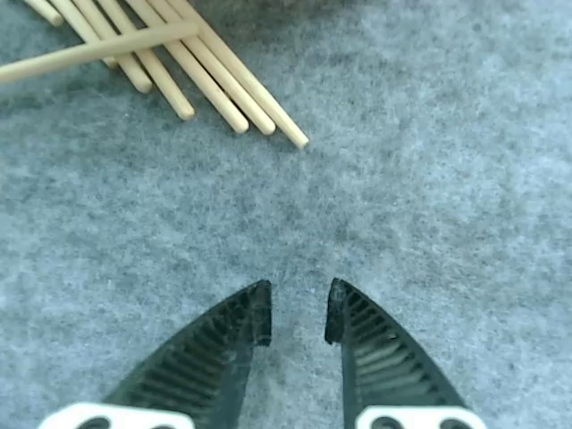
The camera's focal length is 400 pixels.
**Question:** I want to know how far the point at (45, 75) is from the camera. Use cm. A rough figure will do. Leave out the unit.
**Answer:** 14

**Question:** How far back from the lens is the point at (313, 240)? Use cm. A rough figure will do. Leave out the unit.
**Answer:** 14

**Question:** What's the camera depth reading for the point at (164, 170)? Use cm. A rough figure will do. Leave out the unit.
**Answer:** 14

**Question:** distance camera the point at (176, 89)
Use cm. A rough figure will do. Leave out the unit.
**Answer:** 14

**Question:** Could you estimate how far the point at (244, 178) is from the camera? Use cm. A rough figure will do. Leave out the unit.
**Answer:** 14

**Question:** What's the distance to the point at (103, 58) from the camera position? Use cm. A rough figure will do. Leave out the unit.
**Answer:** 14

